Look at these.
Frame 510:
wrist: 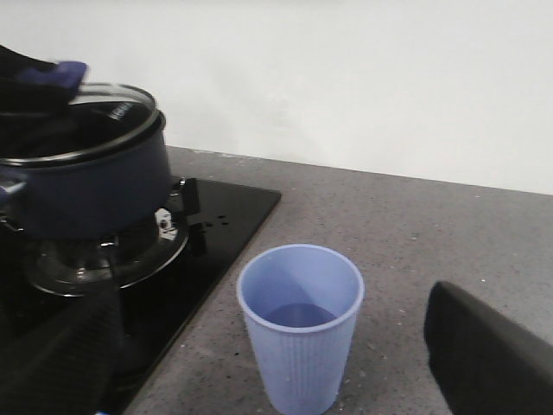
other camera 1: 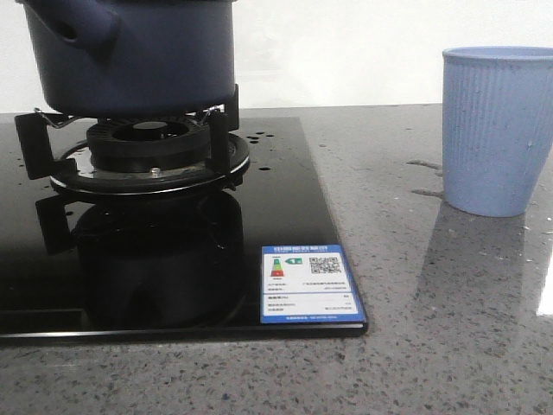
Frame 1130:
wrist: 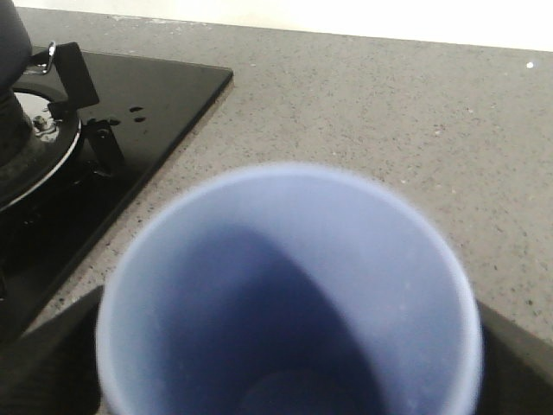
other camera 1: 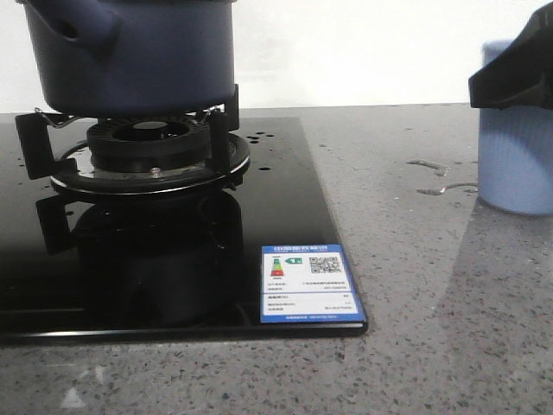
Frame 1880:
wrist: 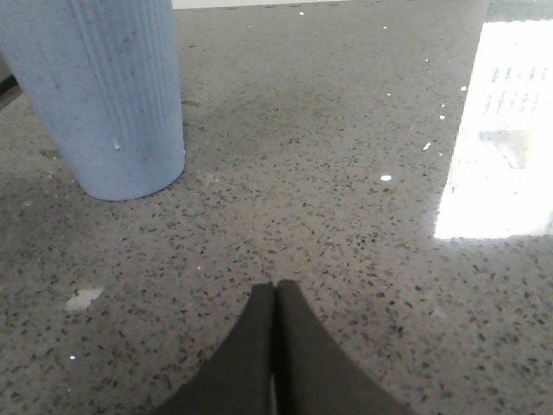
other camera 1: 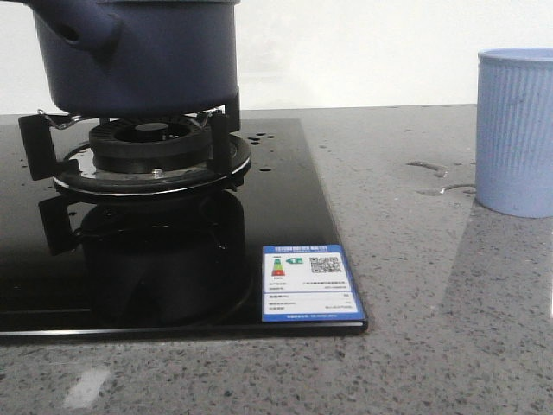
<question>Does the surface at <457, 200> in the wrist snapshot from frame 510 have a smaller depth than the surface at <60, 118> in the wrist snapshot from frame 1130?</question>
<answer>no</answer>
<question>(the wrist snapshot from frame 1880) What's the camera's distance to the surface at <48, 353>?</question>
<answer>14.9 centimeters</answer>
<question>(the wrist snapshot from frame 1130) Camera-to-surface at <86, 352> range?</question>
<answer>8.7 centimeters</answer>
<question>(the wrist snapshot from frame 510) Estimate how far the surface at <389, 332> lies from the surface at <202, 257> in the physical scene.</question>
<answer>20.8 centimeters</answer>
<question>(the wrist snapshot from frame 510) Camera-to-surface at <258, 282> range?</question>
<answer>30.4 centimeters</answer>
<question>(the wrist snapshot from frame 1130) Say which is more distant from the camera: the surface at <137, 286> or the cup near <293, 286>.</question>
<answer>the cup near <293, 286></answer>
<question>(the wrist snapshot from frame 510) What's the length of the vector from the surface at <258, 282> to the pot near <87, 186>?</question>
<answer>18.1 centimeters</answer>
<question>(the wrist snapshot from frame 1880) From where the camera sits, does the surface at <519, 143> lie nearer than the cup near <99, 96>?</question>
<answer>no</answer>
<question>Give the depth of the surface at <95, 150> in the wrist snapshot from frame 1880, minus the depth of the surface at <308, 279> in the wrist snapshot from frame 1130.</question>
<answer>5.9 centimeters</answer>
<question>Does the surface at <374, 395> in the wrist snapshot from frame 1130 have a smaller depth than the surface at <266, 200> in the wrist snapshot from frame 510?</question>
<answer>yes</answer>
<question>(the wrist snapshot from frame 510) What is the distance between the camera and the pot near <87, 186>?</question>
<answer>37.1 centimeters</answer>
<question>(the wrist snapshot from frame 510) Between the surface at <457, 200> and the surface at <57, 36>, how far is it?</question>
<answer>67.0 centimeters</answer>
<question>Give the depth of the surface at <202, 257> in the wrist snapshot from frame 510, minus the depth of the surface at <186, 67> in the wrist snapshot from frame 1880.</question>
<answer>9.5 centimeters</answer>
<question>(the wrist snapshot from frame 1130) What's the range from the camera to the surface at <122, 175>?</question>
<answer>28.7 centimeters</answer>
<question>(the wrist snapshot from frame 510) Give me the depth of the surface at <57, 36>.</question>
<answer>70.1 centimeters</answer>
